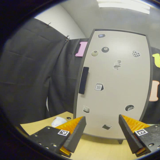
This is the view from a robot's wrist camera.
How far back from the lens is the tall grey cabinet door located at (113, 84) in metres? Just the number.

0.291

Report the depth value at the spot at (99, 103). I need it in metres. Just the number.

0.314

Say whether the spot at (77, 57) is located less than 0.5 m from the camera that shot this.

No

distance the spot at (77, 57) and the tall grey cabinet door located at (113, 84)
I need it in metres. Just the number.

0.834

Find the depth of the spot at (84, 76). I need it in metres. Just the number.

0.351

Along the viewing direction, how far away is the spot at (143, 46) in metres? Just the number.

0.229

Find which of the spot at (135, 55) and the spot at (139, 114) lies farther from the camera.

spot at (135, 55)

